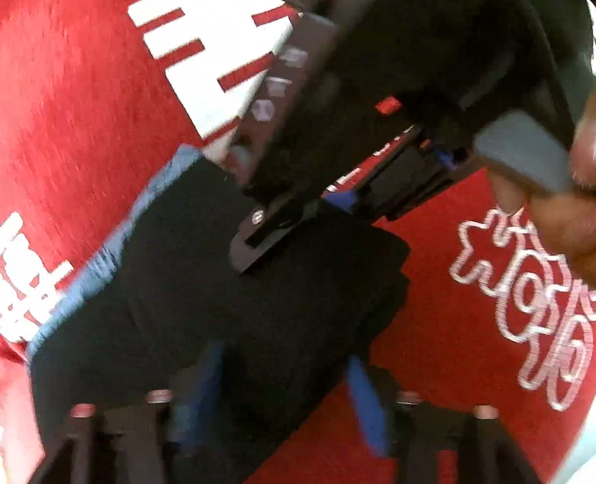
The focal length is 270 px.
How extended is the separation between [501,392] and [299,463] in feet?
0.434

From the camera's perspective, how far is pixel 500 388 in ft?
0.381

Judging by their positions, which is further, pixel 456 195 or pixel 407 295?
pixel 456 195

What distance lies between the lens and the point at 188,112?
0.258 meters

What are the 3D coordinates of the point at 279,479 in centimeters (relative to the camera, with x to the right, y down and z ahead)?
(-0.9, 13.6, 11.3)

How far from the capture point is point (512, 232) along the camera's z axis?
169 mm

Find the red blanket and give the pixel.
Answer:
[61, 127]

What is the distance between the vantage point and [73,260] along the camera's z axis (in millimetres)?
229

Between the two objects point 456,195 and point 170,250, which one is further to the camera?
point 456,195

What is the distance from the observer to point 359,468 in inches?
4.35

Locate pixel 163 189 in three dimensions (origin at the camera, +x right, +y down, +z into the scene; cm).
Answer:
(-10.3, -4.3, 19.0)

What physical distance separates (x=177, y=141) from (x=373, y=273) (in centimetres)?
25.0

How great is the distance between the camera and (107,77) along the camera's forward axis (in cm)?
19.7

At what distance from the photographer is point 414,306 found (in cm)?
15.9

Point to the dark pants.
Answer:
[203,290]

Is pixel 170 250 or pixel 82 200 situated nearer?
pixel 170 250

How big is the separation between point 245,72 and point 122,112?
0.476 feet

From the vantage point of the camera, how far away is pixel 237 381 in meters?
0.114

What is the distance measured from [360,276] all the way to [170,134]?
251 millimetres
